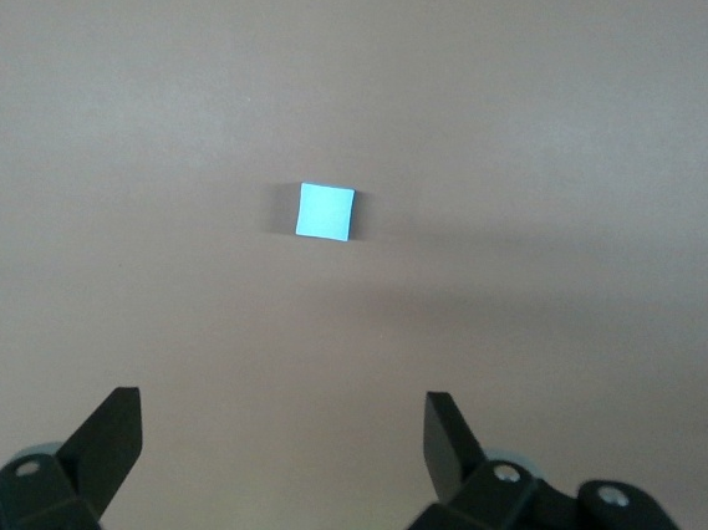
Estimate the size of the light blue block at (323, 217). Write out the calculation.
Real size ~ 5.7 cm
Endpoints: (321, 237), (328, 187)
Apparent size = sqrt((328 - 321)**2 + (237 - 187)**2) = 50 px
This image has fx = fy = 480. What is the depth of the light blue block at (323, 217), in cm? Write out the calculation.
Depth = focal length * real size / apparent size = 480 * 5.7 / 50 = 54.7 cm
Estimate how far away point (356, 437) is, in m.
0.657
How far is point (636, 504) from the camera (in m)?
0.093
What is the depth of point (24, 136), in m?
0.607
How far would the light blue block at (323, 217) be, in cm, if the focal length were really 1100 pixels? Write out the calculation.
Depth = focal length * real size / apparent size = 1100 * 5.7 / 50 = 125.4 cm
